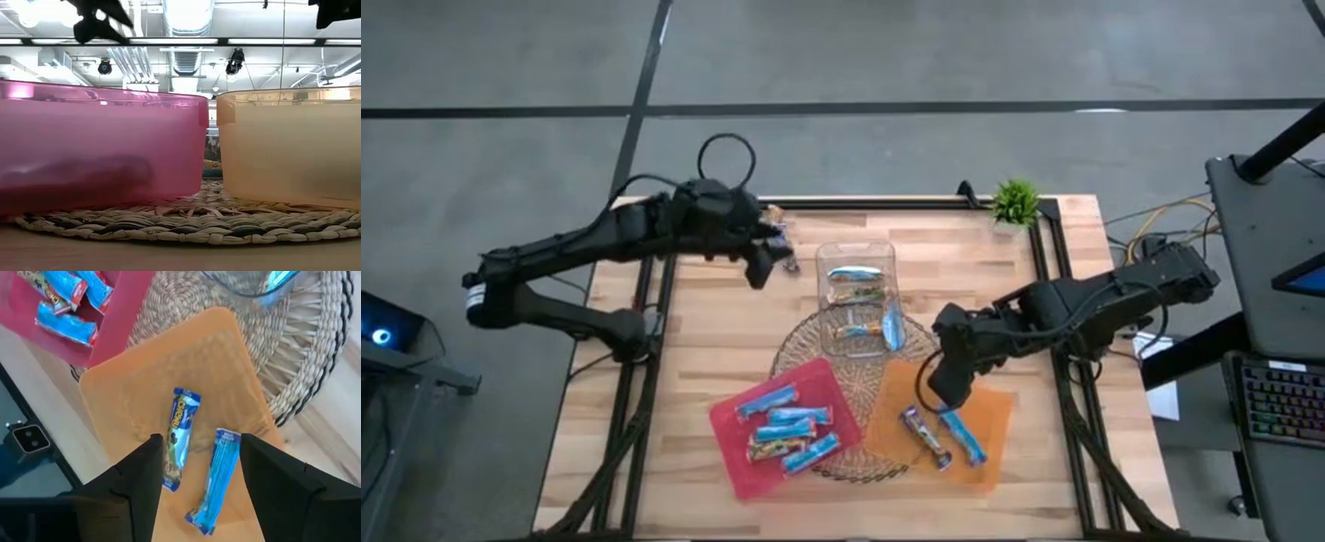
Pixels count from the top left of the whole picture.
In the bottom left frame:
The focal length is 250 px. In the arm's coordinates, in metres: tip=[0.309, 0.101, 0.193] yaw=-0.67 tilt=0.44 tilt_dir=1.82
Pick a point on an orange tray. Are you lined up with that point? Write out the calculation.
Orange tray: pixel (132, 406)
Where the gripper would land: (250, 405)
Offset right in the picture ~ -0.157 m
Offset up in the picture ~ -0.007 m
Picture right, in the arm's axes = (cos(yaw), sin(yaw)) = (cos(-0.67), sin(-0.67)) = (0.784, -0.621)
Picture up, in the arm's axes = (-sin(yaw), cos(yaw)) = (0.621, 0.784)
Move = offset right * picture right + offset up * picture up = -0.157 * (0.784, -0.621) + (-0.007) * (0.621, 0.784) = (-0.127, 0.092) m
Goal = tip + move = (0.309, 0.101) + (-0.127, 0.092) = (0.182, 0.193) m
Length of the move = sqrt((-0.127)**2 + 0.092**2) = 0.157 m
Lined up (within 0.02 m)? 0.157 >= 0.02, so no
